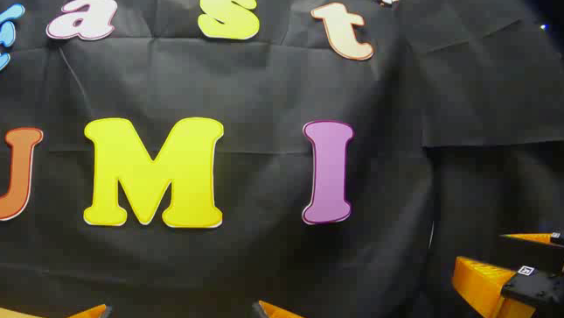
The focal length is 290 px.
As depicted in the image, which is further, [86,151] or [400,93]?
[400,93]

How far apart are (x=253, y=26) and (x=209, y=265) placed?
0.713m

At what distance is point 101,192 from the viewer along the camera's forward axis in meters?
0.501

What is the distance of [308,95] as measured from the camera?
2.353ft

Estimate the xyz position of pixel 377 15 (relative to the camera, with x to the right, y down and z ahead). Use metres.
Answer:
(0.402, -0.585, 0.851)

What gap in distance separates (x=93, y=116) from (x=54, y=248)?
1.217ft

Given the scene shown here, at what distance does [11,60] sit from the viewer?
444 millimetres

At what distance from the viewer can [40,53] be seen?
1.577 feet

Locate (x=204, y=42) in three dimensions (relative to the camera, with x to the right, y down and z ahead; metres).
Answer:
(-0.174, -0.346, 0.642)

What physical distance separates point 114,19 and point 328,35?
2.012 feet

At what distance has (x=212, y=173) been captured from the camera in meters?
0.597

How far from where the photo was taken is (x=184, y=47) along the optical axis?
620 mm

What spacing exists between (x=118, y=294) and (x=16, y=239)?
0.309 m

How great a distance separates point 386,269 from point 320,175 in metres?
0.367

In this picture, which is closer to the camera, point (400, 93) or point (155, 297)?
point (155, 297)

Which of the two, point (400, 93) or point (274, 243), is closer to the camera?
point (274, 243)

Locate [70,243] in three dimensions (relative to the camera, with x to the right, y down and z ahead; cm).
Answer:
(-46.3, 21.5, 45.8)

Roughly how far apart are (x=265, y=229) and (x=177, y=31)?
0.608 m

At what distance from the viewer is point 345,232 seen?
70.3 cm

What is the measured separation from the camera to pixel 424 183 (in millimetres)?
777

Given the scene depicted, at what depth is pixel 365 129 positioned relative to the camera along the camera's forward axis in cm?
75.9
